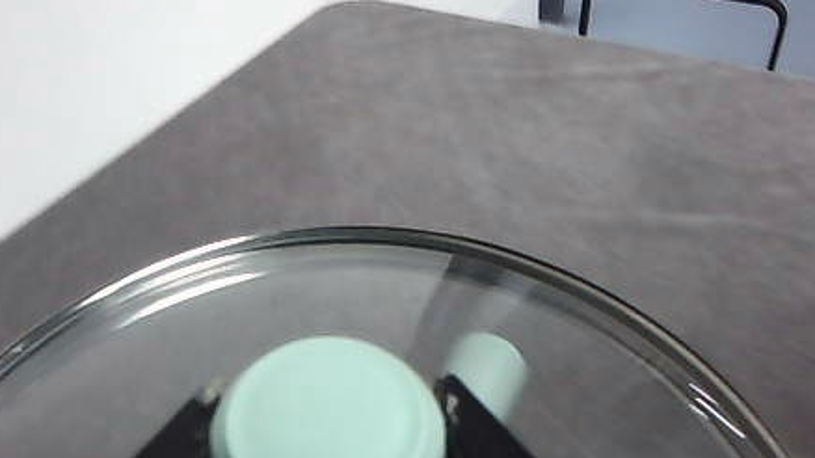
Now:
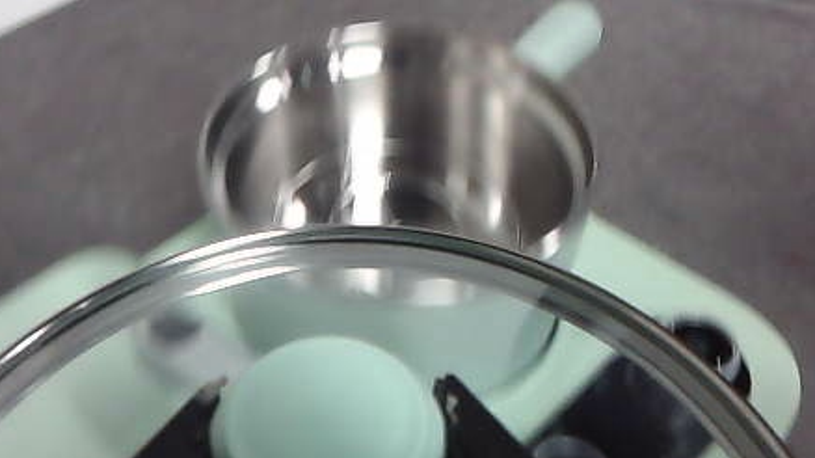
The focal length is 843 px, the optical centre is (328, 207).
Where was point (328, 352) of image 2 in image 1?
moved
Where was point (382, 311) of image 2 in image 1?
out of view
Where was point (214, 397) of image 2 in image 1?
on the gripper
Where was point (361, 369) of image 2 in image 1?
moved
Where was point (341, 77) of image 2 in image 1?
out of view
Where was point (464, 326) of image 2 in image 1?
out of view
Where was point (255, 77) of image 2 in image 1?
out of view
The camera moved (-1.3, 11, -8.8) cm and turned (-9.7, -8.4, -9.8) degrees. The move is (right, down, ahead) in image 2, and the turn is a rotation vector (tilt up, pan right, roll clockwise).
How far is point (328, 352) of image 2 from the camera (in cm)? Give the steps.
In image 1: it moved, so can't triangulate
Estimated depth ≈ 10.5 cm
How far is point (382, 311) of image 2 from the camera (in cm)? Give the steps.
In image 1: out of view, so can't triangulate
Estimated depth ≈ 30.5 cm
